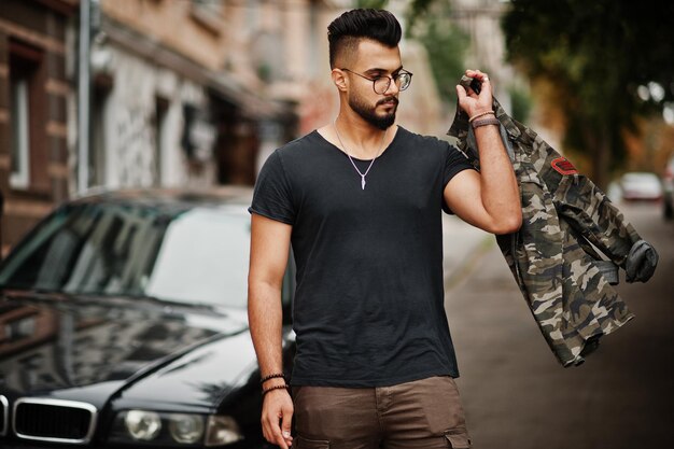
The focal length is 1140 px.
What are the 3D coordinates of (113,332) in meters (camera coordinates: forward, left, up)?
(4.96, 0.97, -0.47)

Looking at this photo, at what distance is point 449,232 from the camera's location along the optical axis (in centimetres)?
3050

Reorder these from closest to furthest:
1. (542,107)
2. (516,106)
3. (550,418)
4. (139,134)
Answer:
(550,418), (139,134), (542,107), (516,106)

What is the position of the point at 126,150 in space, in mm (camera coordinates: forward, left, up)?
(16531, 3044, 1075)

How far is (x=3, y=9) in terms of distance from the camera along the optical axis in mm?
12266

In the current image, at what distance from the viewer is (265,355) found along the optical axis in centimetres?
327

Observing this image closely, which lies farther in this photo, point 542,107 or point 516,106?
point 516,106

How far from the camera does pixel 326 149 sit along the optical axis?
330 cm

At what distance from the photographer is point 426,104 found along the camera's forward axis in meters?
52.4

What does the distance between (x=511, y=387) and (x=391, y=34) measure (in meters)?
5.80

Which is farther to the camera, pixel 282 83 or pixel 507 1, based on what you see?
pixel 282 83

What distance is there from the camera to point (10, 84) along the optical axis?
13070 millimetres

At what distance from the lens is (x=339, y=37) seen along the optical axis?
3307 mm

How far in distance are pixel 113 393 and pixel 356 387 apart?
143 cm

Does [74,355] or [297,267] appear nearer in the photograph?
[297,267]

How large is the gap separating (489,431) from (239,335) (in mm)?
2671

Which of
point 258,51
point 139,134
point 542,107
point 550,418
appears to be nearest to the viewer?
point 550,418

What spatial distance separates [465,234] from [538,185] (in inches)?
1018

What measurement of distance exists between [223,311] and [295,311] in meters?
2.10

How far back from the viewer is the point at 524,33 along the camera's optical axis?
8.99 meters

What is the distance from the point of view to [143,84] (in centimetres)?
1742

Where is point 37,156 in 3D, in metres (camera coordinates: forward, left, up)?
(13.38, 3.51, 0.79)

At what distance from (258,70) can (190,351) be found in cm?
2063
